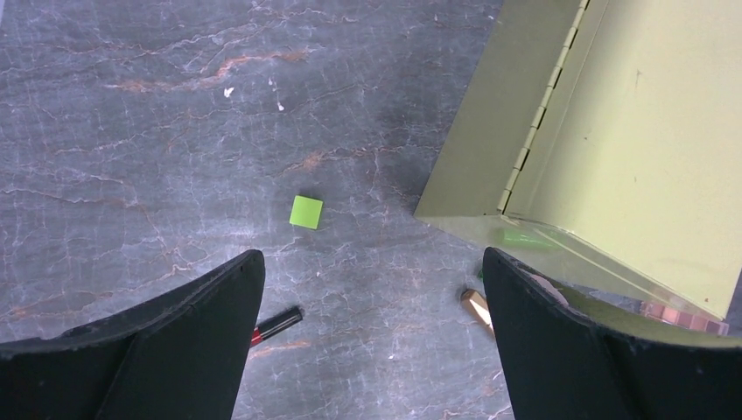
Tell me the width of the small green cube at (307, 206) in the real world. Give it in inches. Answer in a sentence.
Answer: A gripper closing on the small green cube at (307, 206) needs an opening of about 0.9 in.
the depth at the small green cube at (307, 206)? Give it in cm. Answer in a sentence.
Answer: The z-distance from the camera to the small green cube at (307, 206) is 32.7 cm.
